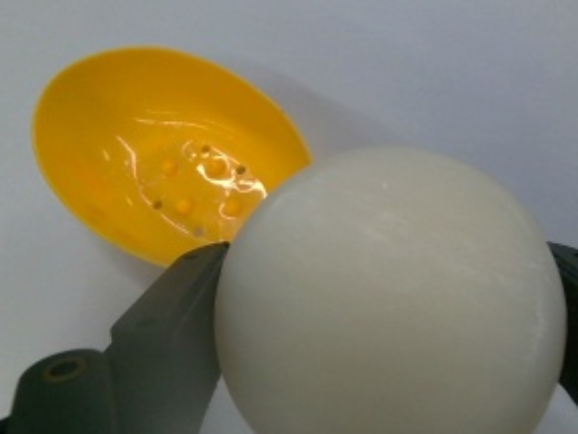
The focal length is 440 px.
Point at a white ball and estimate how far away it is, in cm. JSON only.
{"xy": [392, 313], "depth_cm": 7.1}
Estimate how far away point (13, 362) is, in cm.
20.1
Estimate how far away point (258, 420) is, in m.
0.078
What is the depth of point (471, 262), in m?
0.073
